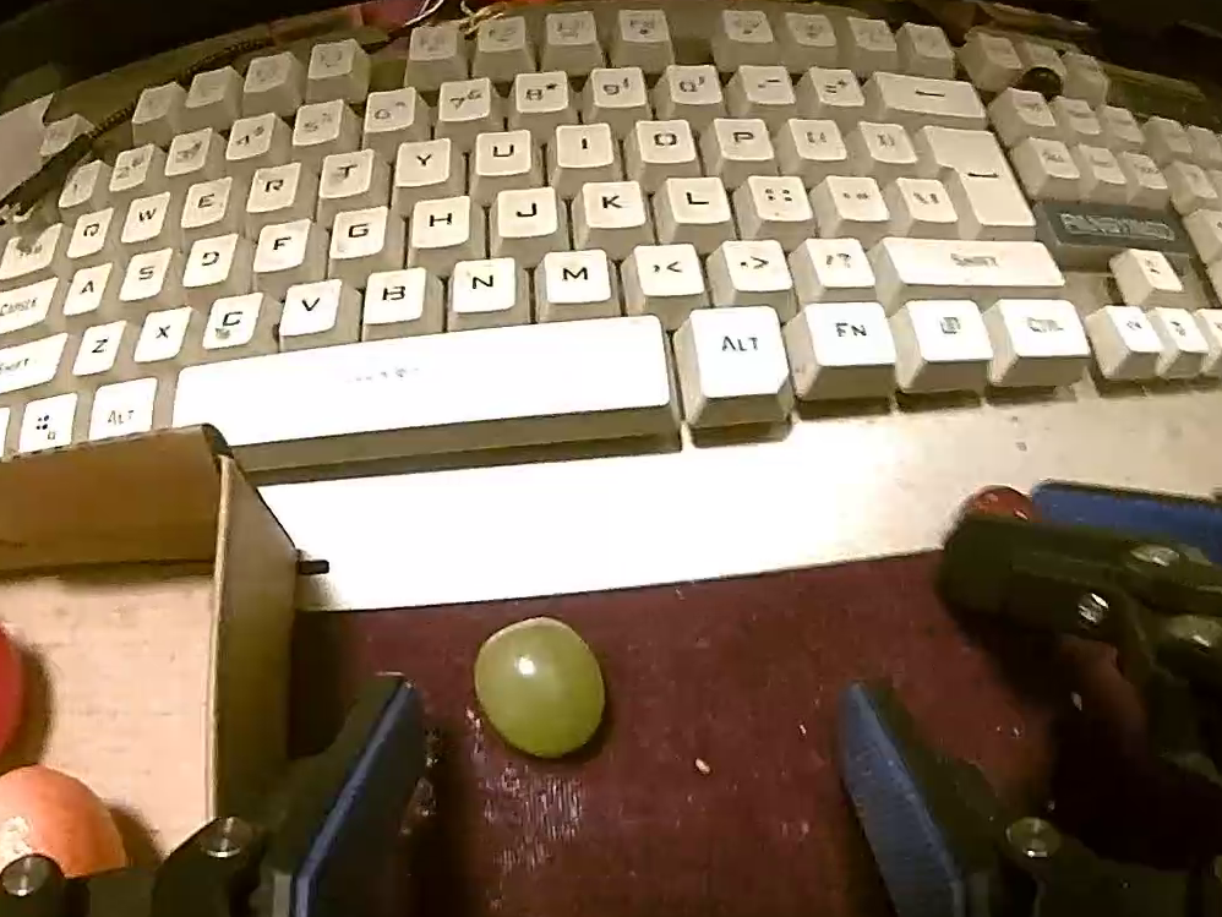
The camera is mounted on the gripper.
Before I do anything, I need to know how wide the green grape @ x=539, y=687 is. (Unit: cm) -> Around 2.1 centimeters.
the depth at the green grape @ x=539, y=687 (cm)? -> Around 11.8 centimeters.
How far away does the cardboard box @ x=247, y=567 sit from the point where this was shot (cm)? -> Around 11.1 centimeters.
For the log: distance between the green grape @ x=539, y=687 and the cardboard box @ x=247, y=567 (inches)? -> Around 2.0 inches.
